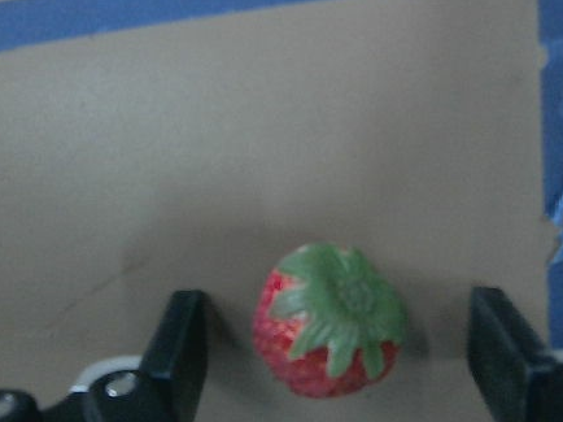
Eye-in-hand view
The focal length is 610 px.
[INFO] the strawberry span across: 1.2 inches.
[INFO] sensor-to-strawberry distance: 4.9 inches.
